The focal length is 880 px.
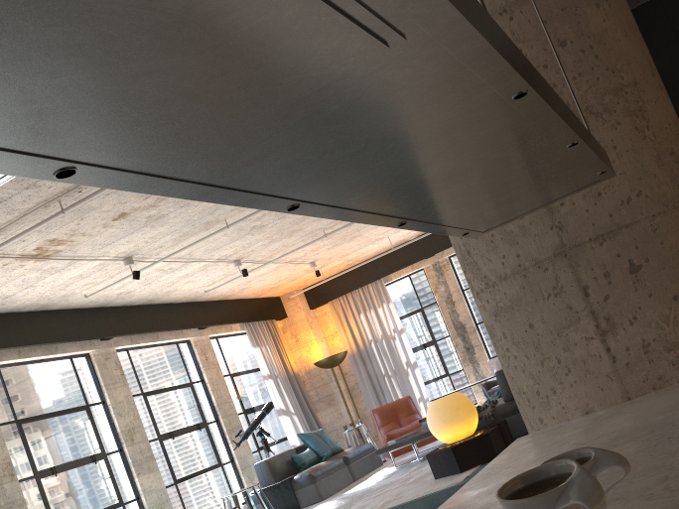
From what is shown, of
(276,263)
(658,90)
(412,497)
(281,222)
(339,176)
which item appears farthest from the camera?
(276,263)

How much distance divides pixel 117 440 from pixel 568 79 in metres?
8.81

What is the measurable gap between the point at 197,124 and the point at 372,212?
0.99m

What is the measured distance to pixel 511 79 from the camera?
147 centimetres

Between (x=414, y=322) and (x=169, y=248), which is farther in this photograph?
(x=414, y=322)

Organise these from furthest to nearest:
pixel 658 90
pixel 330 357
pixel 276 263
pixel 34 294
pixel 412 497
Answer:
pixel 330 357, pixel 276 263, pixel 34 294, pixel 412 497, pixel 658 90

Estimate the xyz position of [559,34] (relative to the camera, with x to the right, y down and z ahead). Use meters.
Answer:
(0.84, -0.84, 3.35)

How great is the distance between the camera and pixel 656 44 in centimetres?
556

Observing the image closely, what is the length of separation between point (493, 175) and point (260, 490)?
819 cm

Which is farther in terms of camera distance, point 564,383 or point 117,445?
point 117,445

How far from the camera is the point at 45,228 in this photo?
7.59 meters

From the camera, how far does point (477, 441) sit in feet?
24.5

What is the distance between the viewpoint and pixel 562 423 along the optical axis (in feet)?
10.9

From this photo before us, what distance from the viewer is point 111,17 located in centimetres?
82

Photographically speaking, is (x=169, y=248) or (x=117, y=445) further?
(x=117, y=445)

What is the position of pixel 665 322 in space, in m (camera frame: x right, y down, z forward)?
(1.19, 0.25, 3.15)

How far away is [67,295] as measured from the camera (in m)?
10.0

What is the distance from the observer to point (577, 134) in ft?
6.83

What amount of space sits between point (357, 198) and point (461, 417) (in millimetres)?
5964

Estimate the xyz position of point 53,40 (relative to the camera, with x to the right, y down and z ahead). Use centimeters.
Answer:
(-26, -19, 82)

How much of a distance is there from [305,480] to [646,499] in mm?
8916

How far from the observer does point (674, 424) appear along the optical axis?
2214 mm

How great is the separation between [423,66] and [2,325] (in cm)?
920
